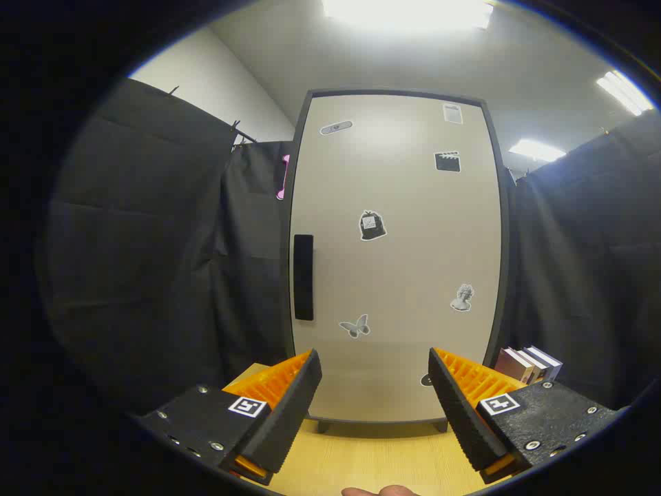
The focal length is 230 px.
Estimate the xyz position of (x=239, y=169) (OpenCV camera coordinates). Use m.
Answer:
(-0.552, -0.512, 1.171)

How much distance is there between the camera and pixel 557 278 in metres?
0.594

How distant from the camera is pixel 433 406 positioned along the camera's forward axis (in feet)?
0.920

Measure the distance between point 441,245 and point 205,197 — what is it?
1136mm

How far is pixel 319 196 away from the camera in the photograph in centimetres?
33.4

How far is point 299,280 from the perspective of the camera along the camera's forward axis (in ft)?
1.084

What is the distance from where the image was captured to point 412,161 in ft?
1.013

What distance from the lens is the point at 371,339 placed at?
313mm

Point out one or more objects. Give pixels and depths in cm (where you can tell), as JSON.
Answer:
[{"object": "bench", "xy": [372, 461]}, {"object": "cabinet", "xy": [400, 275], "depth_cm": 30.9}, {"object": "black vertical handle", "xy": [303, 277], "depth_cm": 32.9}]

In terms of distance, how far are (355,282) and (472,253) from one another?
18.3 cm

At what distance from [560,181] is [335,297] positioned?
116.0cm

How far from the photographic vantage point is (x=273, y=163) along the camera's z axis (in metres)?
1.257

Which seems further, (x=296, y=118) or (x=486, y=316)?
(x=296, y=118)

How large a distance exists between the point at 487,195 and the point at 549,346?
96.1 centimetres

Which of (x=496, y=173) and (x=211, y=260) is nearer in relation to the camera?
(x=496, y=173)

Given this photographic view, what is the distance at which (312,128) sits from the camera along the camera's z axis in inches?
13.39

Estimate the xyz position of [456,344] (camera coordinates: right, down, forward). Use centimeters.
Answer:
(19.1, 17.5, 28.3)

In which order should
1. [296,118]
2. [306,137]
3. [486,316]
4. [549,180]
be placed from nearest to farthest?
1. [486,316]
2. [306,137]
3. [549,180]
4. [296,118]
